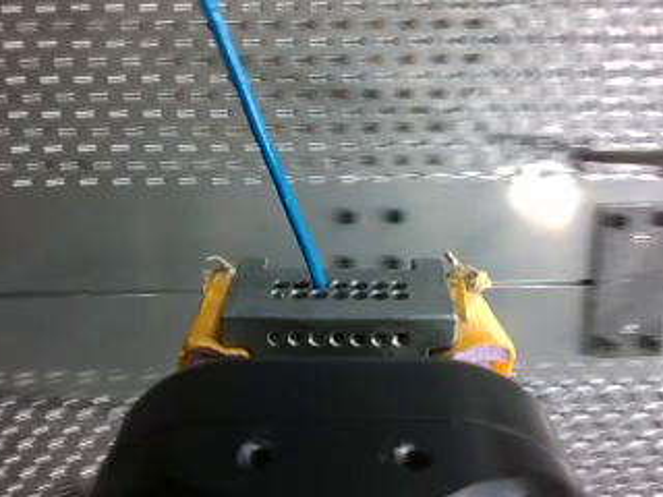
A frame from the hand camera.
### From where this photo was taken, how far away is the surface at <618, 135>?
about 16.0 inches

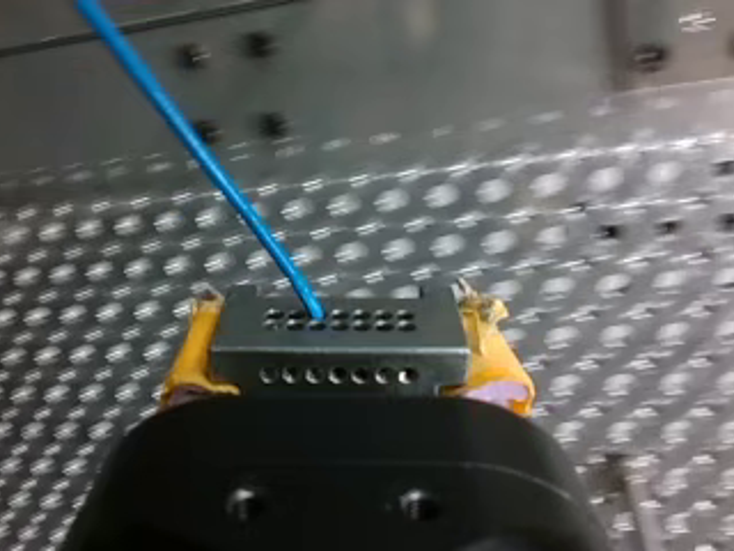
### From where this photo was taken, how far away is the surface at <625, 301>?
about 11.3 inches

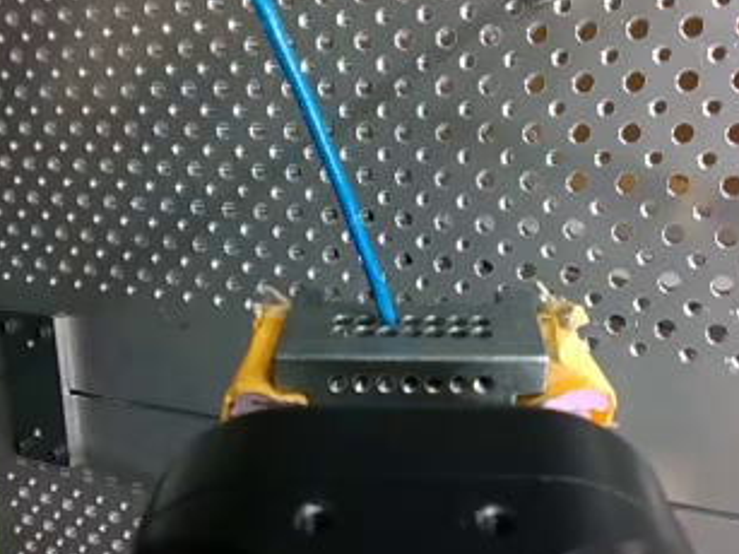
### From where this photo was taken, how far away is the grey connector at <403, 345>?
about 4.4 inches

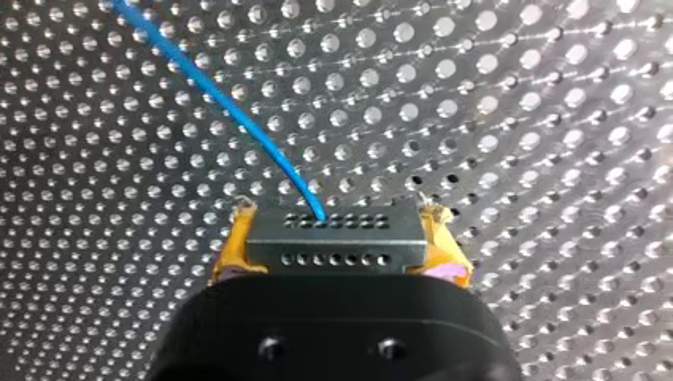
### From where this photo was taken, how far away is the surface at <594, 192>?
about 10.5 inches

